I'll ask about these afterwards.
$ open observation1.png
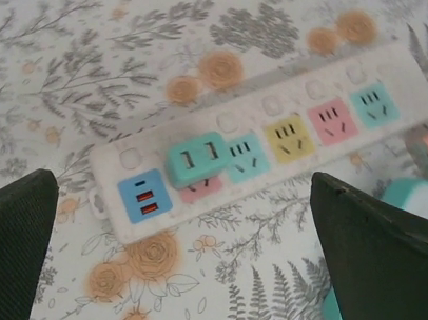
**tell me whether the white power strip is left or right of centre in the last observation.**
Right

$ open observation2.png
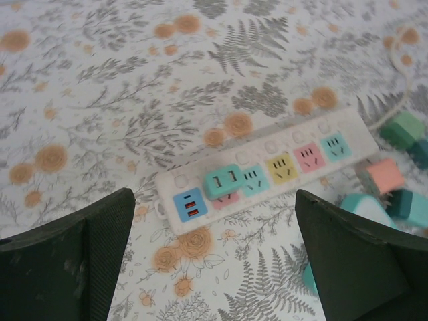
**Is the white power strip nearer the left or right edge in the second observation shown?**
Right

